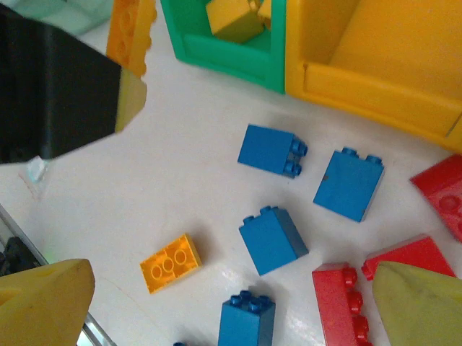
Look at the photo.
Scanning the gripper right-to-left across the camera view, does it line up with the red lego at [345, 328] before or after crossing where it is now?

before

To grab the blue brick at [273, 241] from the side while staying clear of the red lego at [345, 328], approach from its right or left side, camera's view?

left

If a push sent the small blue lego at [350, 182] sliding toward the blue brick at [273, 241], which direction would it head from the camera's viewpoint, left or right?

left

